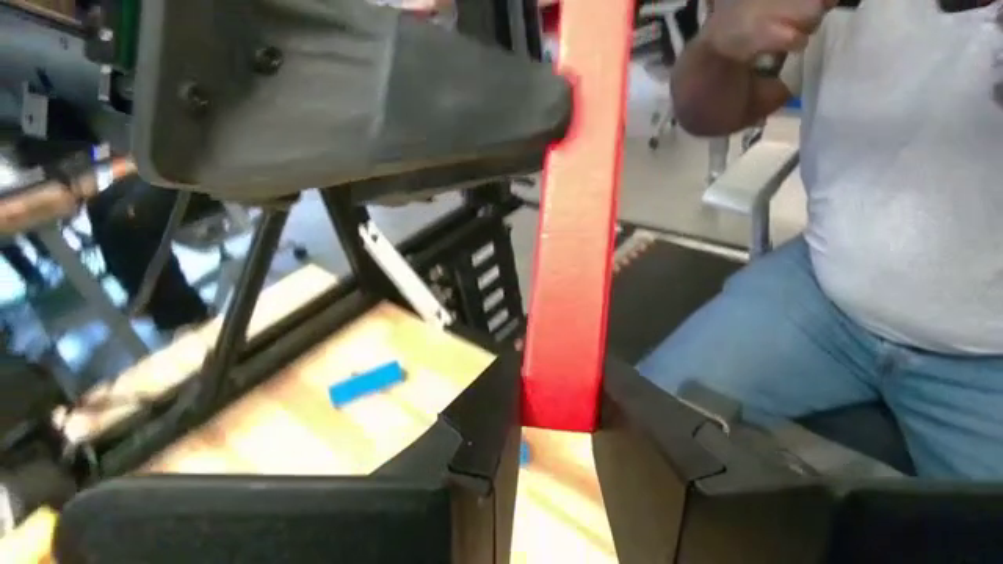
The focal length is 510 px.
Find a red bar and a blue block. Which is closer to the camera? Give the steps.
Red bar: at (569, 306), depth ~ 9.5 cm
Blue block: at (373, 381), depth ~ 52.7 cm
Depths: 9.5 < 52.7
Closer to the camera: red bar
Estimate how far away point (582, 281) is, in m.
0.096
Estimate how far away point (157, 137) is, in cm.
9.7
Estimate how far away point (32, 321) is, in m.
1.966
